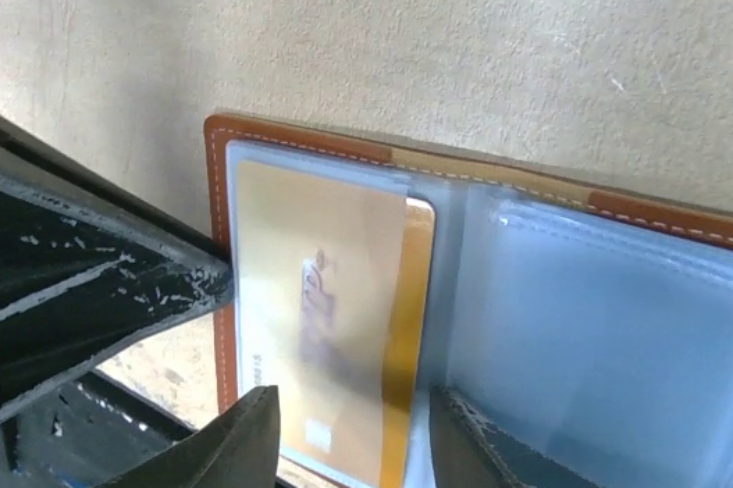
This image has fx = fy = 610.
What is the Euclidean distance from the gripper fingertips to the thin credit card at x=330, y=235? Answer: Measured from the fingertips, the thin credit card at x=330, y=235 is 42 mm away.
